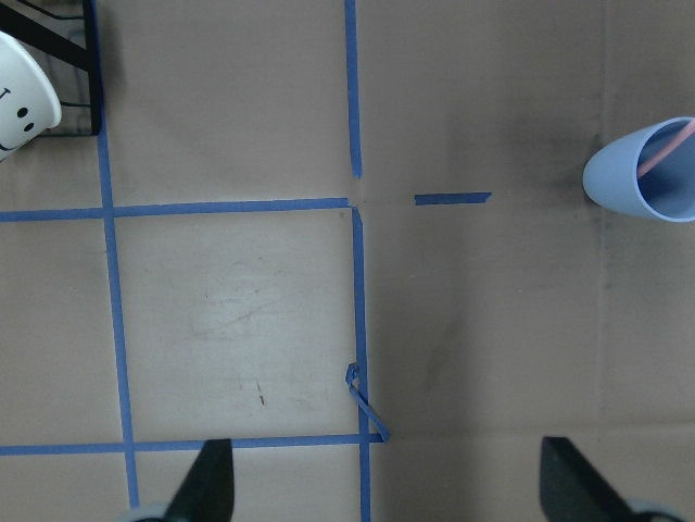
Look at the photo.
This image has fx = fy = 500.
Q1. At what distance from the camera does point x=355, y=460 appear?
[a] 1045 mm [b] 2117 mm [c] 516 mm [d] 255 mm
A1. c

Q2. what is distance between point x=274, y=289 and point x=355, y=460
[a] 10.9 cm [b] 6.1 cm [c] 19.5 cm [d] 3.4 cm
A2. c

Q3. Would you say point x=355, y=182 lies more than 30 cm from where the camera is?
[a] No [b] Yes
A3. b

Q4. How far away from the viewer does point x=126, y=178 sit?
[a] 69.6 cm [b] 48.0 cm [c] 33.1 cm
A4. b

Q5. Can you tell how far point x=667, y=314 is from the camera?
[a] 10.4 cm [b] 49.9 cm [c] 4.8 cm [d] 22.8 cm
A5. b

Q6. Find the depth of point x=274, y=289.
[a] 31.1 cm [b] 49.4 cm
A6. b

